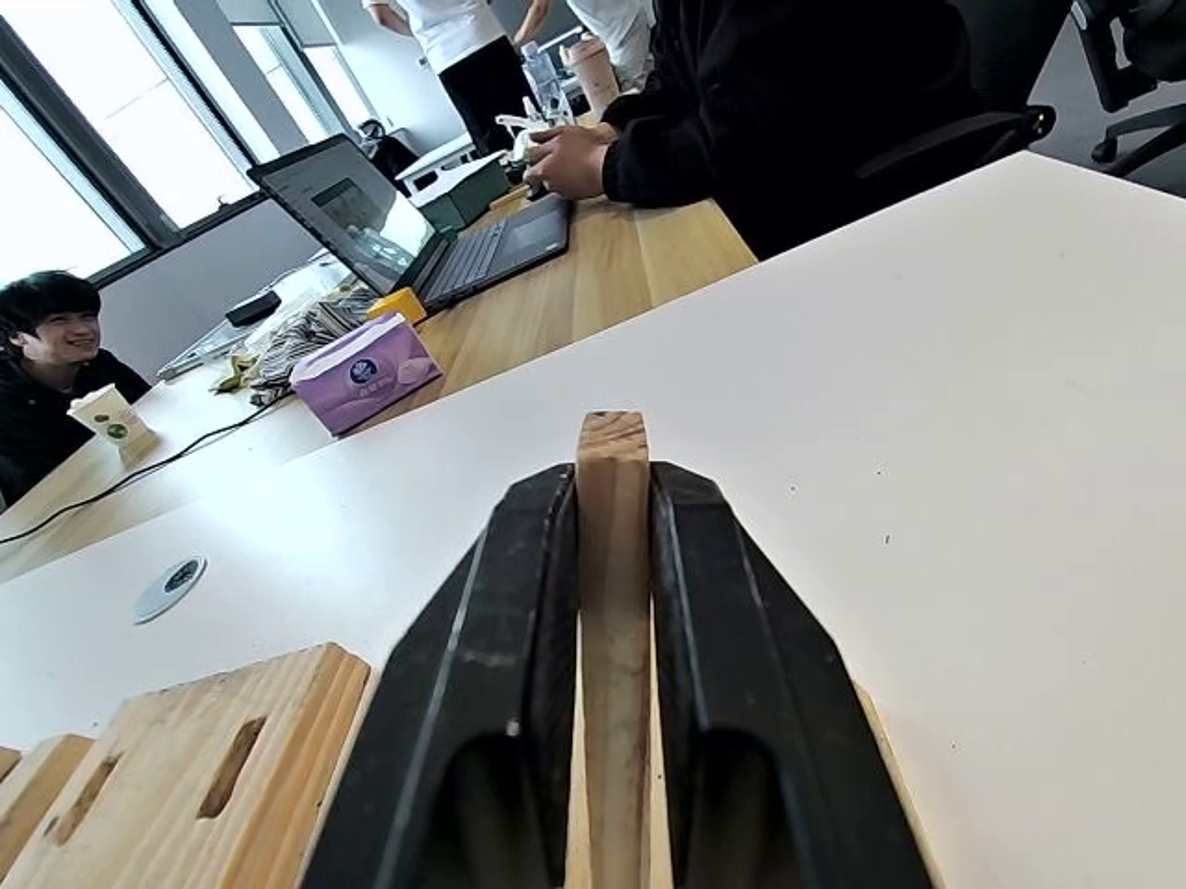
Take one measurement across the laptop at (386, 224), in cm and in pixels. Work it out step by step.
True size: about 34.6 cm
Opposite edges: (261, 188), (532, 266)
Size in pixels = sqrt((532 - 261)^2 + (266 - 188)^2) = 282 px
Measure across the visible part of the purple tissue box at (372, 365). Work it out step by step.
True size: about 12.1 cm
Opposite edges: (308, 405), (417, 339)
Size in pixels = sqrt((417 - 308)^2 + (405 - 339)^2) = 127 px
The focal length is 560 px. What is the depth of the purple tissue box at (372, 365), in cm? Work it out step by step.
Distance = focal length * true size / size in pixels = 560 * 12.1 / 127 = 53.4 cm
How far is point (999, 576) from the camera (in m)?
0.180
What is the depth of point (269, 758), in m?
0.214
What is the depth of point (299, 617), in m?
0.329
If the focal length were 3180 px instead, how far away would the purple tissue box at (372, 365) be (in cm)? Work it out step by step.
Distance = focal length * true size / size in pixels = 3180 * 12.1 / 127 = 303.0 cm
